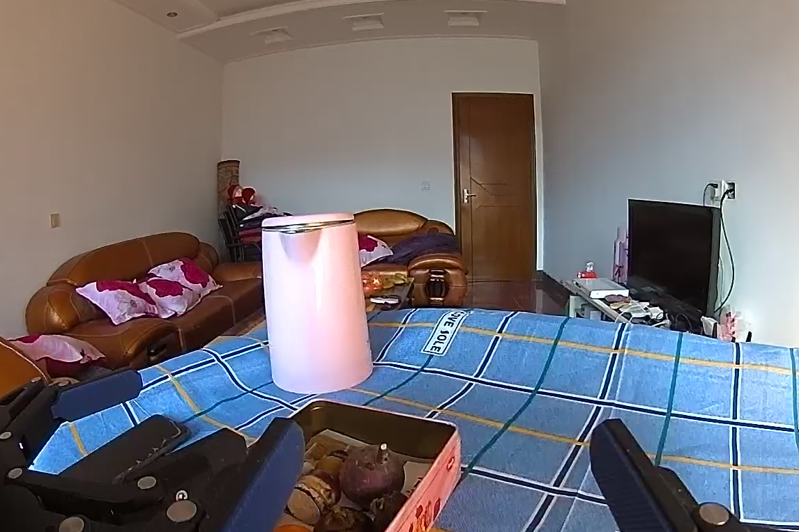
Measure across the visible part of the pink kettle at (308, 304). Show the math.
Actual size: about 12.6 cm
Edges: (264, 309), (364, 298)
Apparent size = sqrt((364 - 264)^2 + (309 - 298)^2) = 101 px
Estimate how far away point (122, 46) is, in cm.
222.4
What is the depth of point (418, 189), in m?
4.348
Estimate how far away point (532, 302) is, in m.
3.780
